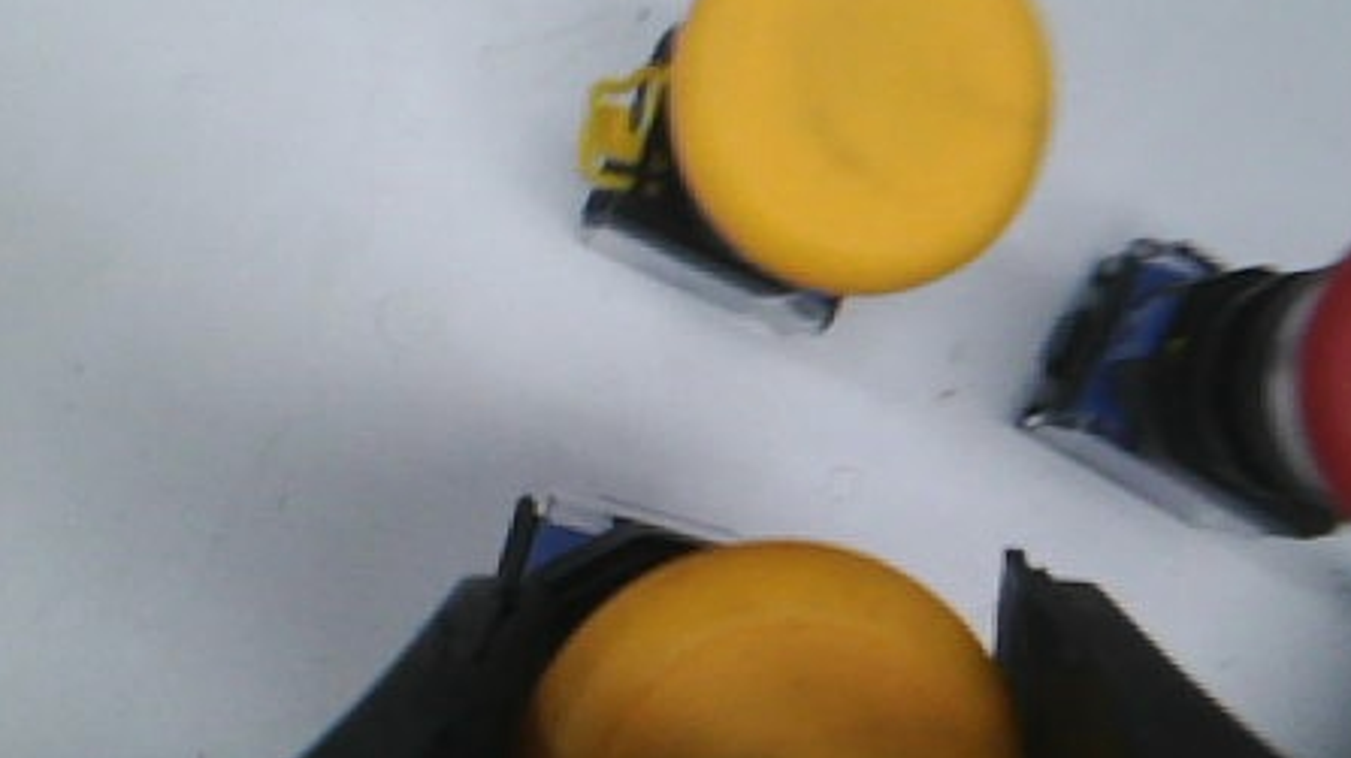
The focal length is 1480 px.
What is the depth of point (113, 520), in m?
0.20
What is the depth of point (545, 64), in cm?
21.2
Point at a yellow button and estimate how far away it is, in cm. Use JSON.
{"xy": [859, 98], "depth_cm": 14.3}
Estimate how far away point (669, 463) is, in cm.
21.3
